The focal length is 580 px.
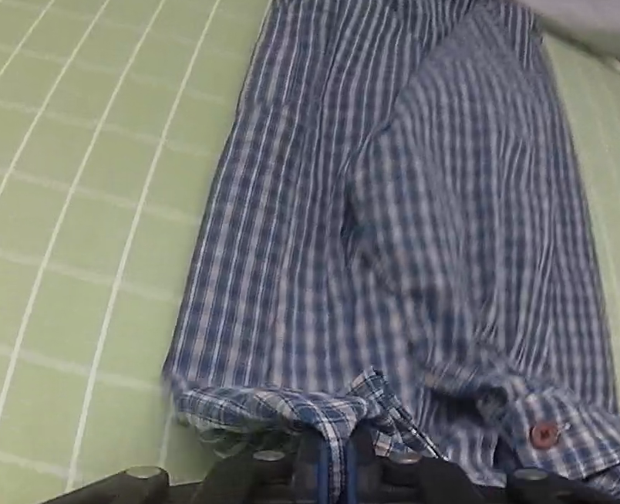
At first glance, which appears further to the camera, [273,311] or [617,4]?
[617,4]

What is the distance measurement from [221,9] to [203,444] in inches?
12.20

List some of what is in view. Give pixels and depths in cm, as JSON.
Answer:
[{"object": "blue-and-white checked shirt", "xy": [386, 197], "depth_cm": 30.2}]

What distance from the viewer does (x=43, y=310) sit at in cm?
24.7

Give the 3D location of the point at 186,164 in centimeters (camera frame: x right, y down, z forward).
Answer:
(-6.9, -4.9, 31.7)

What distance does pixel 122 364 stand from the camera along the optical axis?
0.248 m

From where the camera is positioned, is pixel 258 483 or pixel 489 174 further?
pixel 489 174

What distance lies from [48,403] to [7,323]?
4.3 centimetres

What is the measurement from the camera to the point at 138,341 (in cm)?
25.7

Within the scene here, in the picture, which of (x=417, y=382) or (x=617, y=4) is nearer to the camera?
(x=417, y=382)

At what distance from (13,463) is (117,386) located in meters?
0.059

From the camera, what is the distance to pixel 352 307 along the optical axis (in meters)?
0.287

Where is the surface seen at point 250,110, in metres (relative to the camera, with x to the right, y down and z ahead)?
(-0.036, -0.083, 0.334)

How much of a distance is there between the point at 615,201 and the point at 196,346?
1.290 ft

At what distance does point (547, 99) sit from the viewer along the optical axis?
1.483 ft

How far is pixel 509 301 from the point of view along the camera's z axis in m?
0.329

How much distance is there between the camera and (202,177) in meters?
0.317

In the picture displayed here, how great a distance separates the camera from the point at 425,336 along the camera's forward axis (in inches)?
10.69
